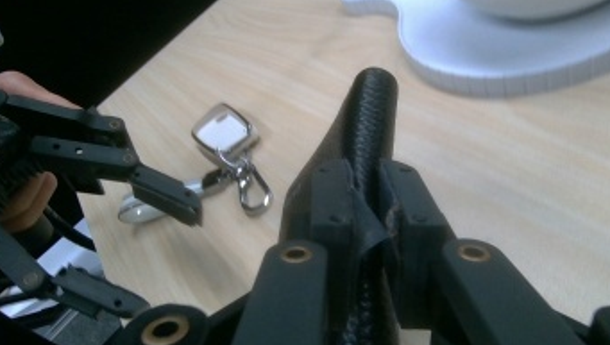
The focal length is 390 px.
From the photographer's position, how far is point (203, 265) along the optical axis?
0.25 metres

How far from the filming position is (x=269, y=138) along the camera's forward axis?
0.975 ft

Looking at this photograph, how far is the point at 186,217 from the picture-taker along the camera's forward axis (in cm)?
20.6

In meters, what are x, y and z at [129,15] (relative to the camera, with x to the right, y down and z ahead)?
(-0.358, -0.323, 0.805)

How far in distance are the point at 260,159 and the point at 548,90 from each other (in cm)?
18.9

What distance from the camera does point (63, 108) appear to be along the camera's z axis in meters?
0.21

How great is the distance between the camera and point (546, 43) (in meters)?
0.20

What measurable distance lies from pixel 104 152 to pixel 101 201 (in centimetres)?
19.0

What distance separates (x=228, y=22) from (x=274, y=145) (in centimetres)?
26.2

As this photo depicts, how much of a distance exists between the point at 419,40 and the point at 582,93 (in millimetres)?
105

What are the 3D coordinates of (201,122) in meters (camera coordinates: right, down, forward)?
(-0.087, -0.043, 0.334)

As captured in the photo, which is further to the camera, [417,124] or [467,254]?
[417,124]

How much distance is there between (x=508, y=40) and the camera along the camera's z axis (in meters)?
0.22

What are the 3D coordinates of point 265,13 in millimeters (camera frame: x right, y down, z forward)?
(-44, -182, 442)

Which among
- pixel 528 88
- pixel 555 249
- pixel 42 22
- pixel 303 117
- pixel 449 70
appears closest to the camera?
pixel 555 249

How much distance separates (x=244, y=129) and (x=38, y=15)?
2.126 feet

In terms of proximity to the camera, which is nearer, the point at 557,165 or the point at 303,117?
the point at 557,165

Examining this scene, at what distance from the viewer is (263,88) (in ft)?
1.13

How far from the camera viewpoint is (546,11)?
0.20m

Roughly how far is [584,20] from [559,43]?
20mm

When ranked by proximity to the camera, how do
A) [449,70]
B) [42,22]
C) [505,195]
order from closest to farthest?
[505,195] → [449,70] → [42,22]

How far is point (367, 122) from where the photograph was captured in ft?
0.50

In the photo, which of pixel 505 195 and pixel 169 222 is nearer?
pixel 505 195
